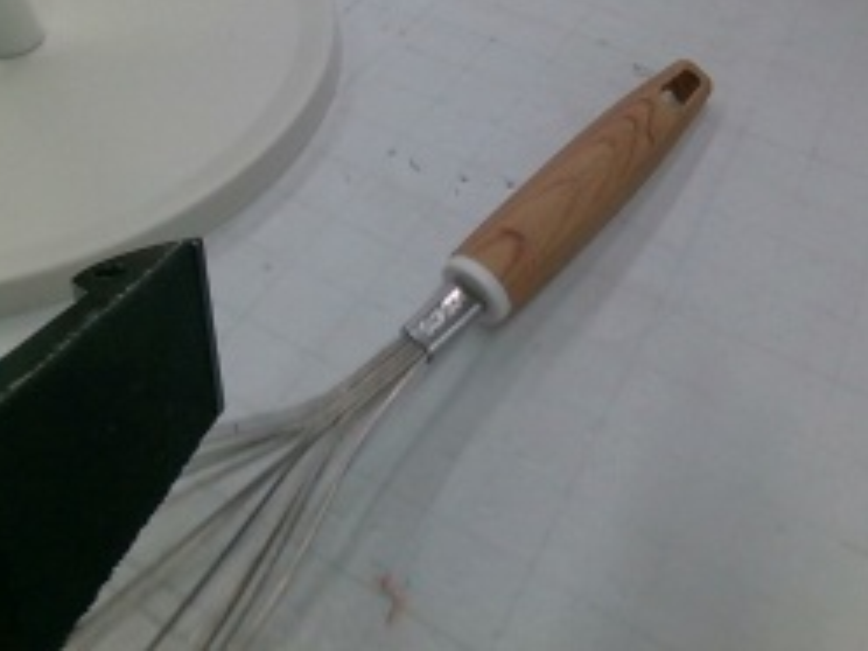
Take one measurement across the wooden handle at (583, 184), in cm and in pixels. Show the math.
Actual size ≈ 2.5 cm
Edge pixels: (553, 154), (614, 215)
Apparent size = √((614 - 553)² + (215 - 154)²) = 86 px
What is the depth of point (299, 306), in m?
0.201
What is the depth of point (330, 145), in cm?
24.1
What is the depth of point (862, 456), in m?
0.182
